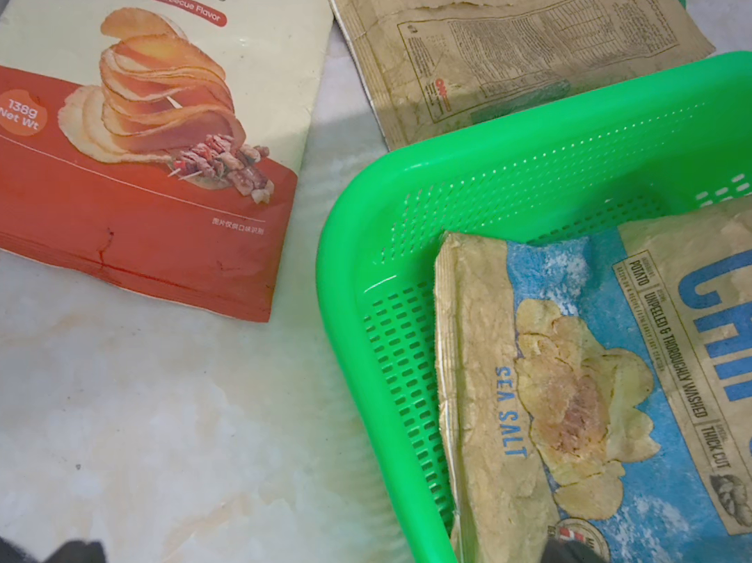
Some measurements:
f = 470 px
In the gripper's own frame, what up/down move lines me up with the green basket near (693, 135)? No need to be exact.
It's 3 centimeters up.
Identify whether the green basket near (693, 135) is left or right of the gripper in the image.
I'd say right.
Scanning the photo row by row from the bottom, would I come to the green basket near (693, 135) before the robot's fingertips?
No.
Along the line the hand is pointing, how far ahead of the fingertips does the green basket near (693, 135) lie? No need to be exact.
I'd say 28 centimeters.
